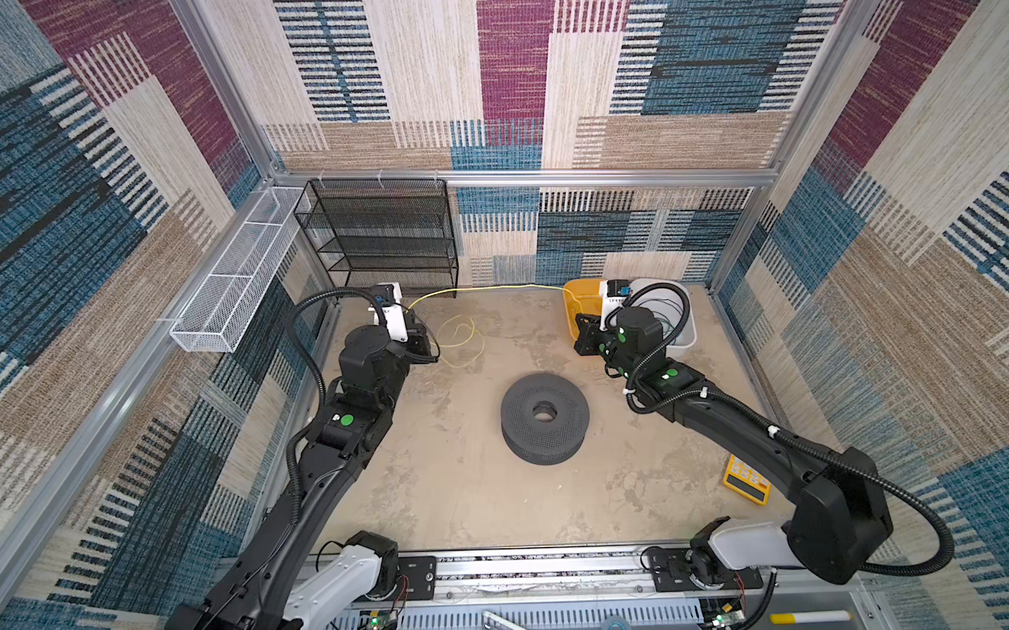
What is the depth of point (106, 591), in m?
0.550
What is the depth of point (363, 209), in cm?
105.2
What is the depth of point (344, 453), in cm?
47.3
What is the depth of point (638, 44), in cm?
77.6
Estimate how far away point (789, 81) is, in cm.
84.6
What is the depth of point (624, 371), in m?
0.657
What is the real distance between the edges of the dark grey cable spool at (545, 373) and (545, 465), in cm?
21.0
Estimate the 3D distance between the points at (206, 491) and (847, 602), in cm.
119.4
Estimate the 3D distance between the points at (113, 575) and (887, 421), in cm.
124.9
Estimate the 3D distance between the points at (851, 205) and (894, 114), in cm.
15.7
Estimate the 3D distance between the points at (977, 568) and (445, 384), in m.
0.969
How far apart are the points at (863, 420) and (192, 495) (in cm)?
124.0
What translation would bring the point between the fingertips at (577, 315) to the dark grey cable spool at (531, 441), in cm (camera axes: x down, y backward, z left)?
26.8, -3.2, 9.4
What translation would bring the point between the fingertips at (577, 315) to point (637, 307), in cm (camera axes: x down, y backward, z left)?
-0.6, 18.3, -6.3
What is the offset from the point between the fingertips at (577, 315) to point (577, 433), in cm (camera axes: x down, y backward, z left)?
26.1, -6.2, -1.1
